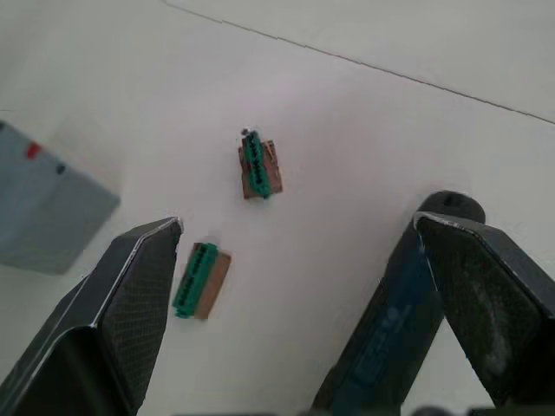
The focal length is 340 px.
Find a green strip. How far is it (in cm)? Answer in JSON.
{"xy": [199, 268], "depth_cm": 19.3}
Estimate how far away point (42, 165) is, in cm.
19.3
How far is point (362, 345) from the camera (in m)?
0.159
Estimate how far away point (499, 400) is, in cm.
6.7
